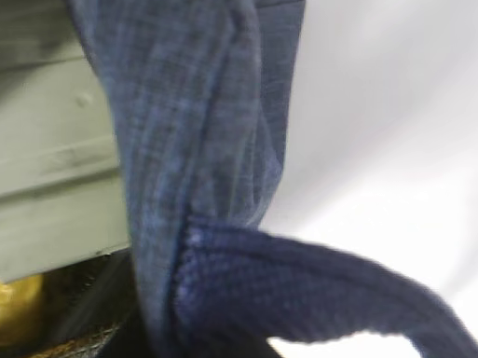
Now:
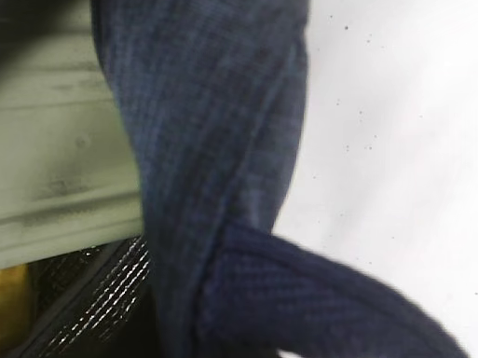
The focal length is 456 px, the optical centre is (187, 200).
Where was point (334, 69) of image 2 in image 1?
out of view
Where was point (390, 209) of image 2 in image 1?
out of view
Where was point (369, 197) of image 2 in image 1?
out of view
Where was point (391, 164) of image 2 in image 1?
out of view
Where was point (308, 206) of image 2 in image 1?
out of view
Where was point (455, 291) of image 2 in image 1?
out of view
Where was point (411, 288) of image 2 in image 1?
out of view
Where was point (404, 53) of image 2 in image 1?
out of view
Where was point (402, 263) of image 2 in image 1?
out of view
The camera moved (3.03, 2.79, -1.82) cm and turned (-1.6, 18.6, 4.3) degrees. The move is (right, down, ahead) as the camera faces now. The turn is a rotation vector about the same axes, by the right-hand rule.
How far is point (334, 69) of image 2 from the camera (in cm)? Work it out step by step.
In image 1: out of view, so can't triangulate
Depth: about 26.0 cm
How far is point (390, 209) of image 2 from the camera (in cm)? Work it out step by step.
In image 1: out of view, so can't triangulate
Depth: about 27.5 cm
